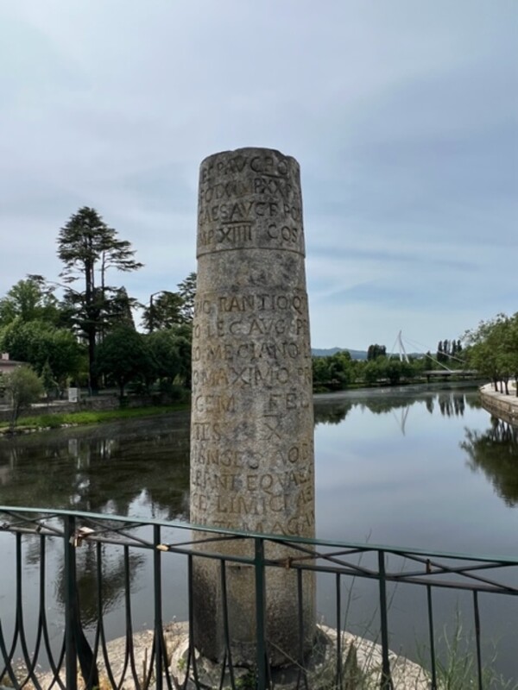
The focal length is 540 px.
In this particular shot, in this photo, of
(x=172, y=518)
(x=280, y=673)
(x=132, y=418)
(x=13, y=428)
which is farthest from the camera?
(x=132, y=418)

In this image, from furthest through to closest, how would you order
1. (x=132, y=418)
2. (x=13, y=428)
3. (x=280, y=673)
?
(x=132, y=418) → (x=13, y=428) → (x=280, y=673)

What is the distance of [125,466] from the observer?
18.8m

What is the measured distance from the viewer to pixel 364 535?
10.3 m

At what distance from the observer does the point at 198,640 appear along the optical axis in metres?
3.94

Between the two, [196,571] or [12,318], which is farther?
[12,318]

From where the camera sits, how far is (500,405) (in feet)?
118

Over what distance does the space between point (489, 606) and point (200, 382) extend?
19.6 ft

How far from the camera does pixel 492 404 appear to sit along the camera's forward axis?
39.8 meters

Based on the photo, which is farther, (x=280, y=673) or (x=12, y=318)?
(x=12, y=318)

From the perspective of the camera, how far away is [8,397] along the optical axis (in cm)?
3055

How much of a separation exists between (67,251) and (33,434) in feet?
56.5

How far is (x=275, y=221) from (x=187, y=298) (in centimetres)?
5452

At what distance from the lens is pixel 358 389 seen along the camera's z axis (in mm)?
78250

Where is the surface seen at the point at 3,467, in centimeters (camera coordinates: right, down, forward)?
(-899, 432, 1892)

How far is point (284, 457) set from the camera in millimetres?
3820

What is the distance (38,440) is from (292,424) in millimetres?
25074

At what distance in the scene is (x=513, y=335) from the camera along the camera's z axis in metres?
34.2

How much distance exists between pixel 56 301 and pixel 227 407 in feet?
163

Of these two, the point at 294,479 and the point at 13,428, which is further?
the point at 13,428

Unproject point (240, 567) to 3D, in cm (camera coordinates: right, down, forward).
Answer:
(-13, 156, 376)

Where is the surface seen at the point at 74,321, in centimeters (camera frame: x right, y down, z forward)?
(-1398, -180, 4088)

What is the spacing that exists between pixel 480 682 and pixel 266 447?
1803 mm
